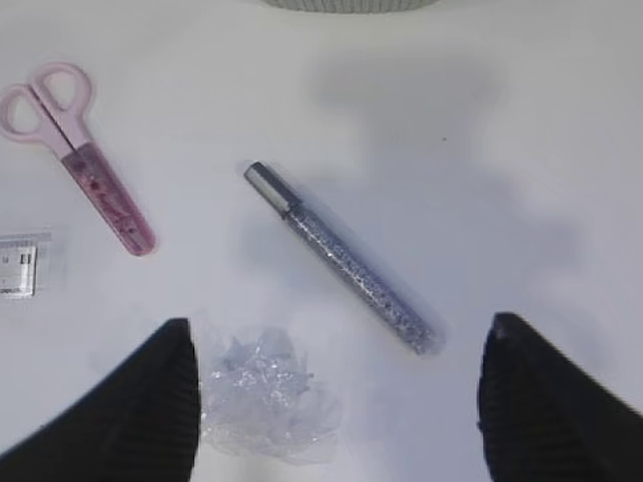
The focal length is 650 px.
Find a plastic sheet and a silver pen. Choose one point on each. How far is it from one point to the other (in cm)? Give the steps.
Plastic sheet: pixel (268, 394), depth ~ 32.0 cm
Silver pen: pixel (340, 254), depth ~ 32.3 cm
Offset across the image ~ 7.6 cm
Depth offset = 32.3 - 32.0 = 0.3 cm
Distance = sqrt(offset across the image**2 + depth offset**2) = sqrt(7.6**2 + 0.3**2) = 7.6 cm
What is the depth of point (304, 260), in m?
0.336
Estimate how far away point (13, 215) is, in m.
0.350
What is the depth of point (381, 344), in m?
0.324
